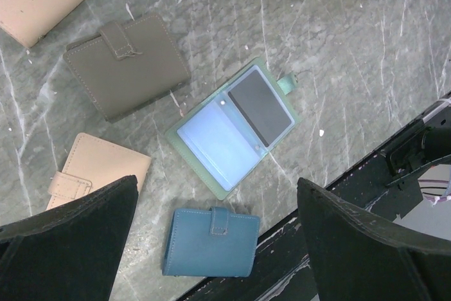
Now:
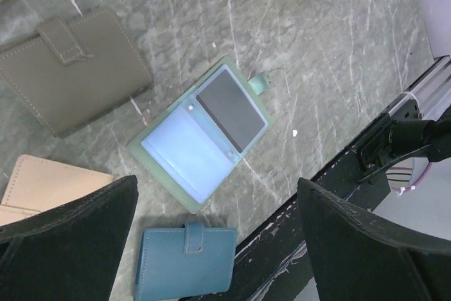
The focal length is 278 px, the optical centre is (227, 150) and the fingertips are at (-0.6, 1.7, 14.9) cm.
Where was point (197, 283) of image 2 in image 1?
[220, 265]
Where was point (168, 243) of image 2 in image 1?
[195, 223]
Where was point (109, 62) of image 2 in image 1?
[154, 59]
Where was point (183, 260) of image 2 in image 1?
[208, 241]
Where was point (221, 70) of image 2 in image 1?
[252, 70]
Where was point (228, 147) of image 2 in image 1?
[255, 141]
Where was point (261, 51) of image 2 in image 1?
[291, 54]
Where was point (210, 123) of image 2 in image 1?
[239, 118]
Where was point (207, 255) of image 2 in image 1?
[230, 238]
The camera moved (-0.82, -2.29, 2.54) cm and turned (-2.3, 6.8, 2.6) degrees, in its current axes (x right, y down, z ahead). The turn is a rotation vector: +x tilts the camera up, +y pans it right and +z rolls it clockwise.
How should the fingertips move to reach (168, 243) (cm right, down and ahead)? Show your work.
Match in image 1: (195, 223)
Lens distortion: small
Corrected for the turn = (195, 223) rotated by (2.3, -6.8, -2.6) degrees = (165, 215)
Shift in y = 215 - 243 = -28 px
Pixels from centre = 215 - 150 = 65 px
Depth = (focal length * move down - pixels from centre * move ahead) / shift = (278 * (-2.29) - 65 * 2.54) / (-28) = (-636.62 - 165.1) / (-28) = -801.72 / (-28) = 28.6 cm
Right of the camera = (x - centre x) * depth / focal length = (168 - 227) * 28.6 / 278 = -6.1 cm
Down from the camera = (y - centre y) * depth / focal length = (243 - 150) * 28.6 / 278 = 9.6 cm
Offset = (right, down, depth) - fingertips = (-6.1, 9.6, 28.6) - (-0.6, 1.7, 14.9) = (-5.5, 7.9, 13.7) cm
Between the fingers? no
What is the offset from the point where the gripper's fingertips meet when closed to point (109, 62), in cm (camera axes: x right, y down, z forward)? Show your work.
Match in image 1: (154, 59)
Lens distortion: small
Corrected for the turn = (154, 59) rotated by (2.3, -6.8, -2.6) degrees = (111, 47)
Shift in y = 47 - 62 = -15 px
Pixels from centre = 47 - 150 = -103 px
Depth = (focal length * move down - pixels from centre * move ahead) / shift = (278 * (-2.29) - (-103) * 2.54) / (-15) = (-636.62 - (-261.62)) / (-15) = -375 / (-15) = 25.0 cm
Right of the camera = (x - centre x) * depth / focal length = (109 - 227) * 25.0 / 278 = -10.6 cm
Down from the camera = (y - centre y) * depth / focal length = (62 - 150) * 25.0 / 278 = -7.9 cm
Offset = (right, down, depth) - fingertips = (-10.6, -7.9, 25.0) - (-0.6, 1.7, 14.9) = (-10.0, -9.6, 10.1) cm
Between the fingers? no
